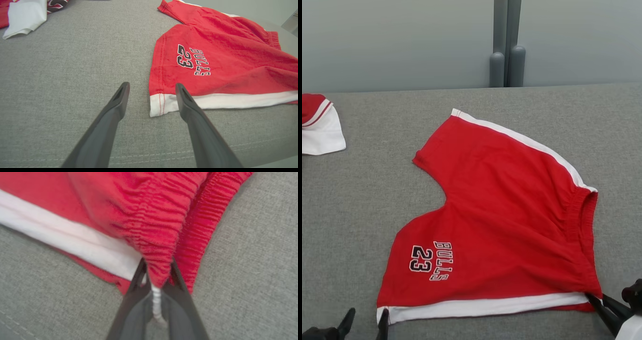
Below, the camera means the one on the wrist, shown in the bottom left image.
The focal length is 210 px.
how far is it the elastic waistband at x=158, y=230 to the spot at x=242, y=225
Answer in a sentence. Taking depth into account, the elastic waistband at x=158, y=230 and the spot at x=242, y=225 are 55 mm apart.
quick q: the elastic waistband at x=158, y=230 under 70 mm from the cam? (Y/N) N
Estimate the camera's range to the spot at x=245, y=286. Answer in a sentence. The spot at x=245, y=286 lies at roughly 105 mm from the camera.
